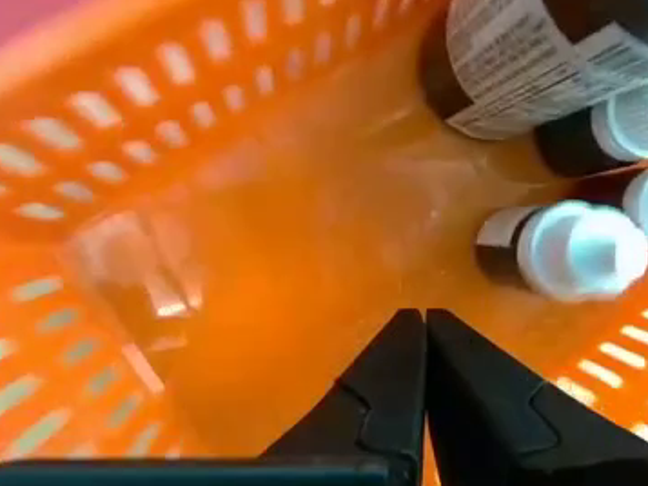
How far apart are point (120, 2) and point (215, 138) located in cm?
5.0

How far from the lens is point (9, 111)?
0.276 feet

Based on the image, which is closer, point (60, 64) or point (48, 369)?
point (60, 64)

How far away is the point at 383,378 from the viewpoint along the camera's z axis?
0.076 metres

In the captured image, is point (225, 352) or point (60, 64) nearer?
point (60, 64)

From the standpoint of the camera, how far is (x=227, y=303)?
13.5cm

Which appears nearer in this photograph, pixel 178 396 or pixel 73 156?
pixel 73 156

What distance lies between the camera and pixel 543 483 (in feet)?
0.168

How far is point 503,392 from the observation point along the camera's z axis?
0.071 m

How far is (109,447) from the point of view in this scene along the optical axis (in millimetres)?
110

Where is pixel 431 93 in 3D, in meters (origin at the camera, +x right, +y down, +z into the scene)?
(0.025, -0.035, 0.137)

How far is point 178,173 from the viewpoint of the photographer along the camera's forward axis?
134mm

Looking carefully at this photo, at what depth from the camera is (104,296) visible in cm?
13.1

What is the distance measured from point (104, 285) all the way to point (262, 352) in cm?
3.7

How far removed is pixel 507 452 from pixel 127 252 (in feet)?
0.319

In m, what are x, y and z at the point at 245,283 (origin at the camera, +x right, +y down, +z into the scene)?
(-0.017, 0.009, 0.136)

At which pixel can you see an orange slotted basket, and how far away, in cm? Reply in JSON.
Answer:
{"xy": [166, 189], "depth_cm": 13.4}

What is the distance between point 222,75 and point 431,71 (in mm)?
50
